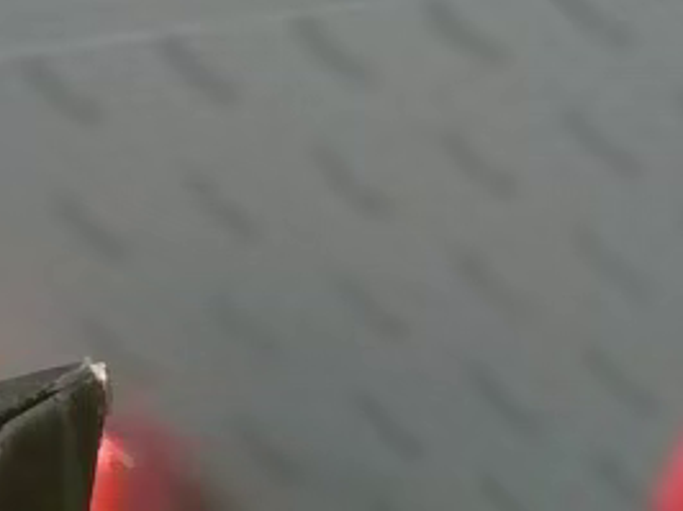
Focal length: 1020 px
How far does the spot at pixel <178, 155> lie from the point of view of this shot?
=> ~20 cm.
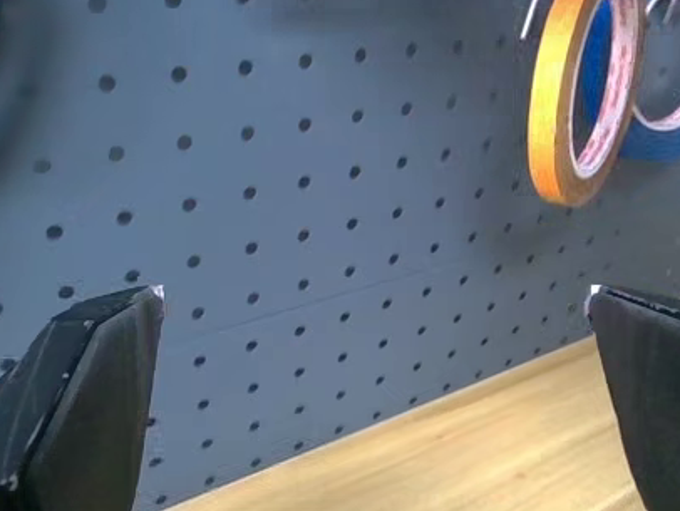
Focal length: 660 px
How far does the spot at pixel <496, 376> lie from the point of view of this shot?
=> ~43 cm.
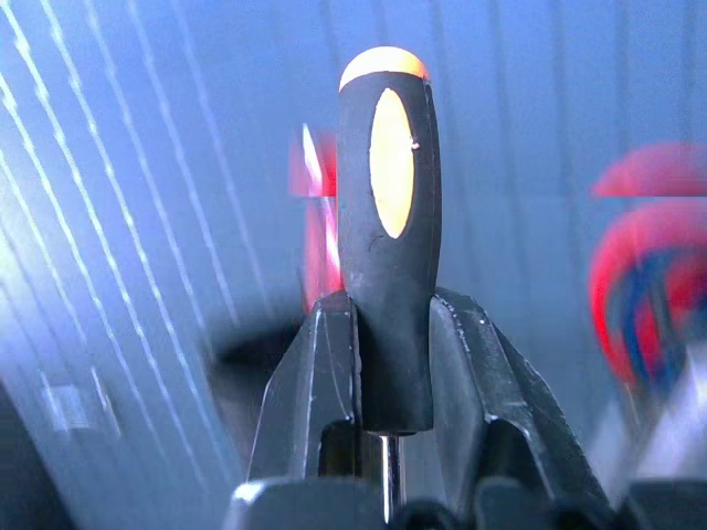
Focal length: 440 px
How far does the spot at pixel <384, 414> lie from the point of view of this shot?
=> ~9 cm.
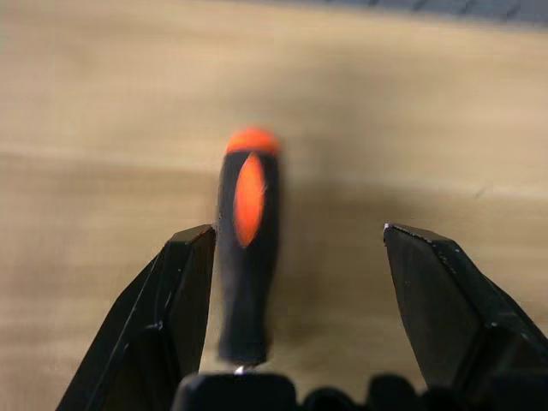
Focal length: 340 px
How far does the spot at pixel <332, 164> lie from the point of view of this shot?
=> ~16 cm.
